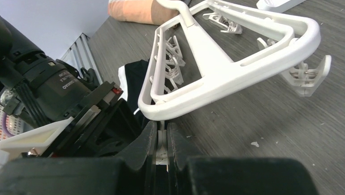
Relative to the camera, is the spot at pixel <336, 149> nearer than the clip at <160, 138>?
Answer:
Nope
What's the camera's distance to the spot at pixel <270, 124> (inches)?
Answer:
10.7in
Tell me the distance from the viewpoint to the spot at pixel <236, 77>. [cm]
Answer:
12.3cm
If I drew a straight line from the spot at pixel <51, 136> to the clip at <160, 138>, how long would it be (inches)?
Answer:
2.7in
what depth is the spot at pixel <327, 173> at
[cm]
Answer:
22.2cm
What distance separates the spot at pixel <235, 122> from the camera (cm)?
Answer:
29.8cm
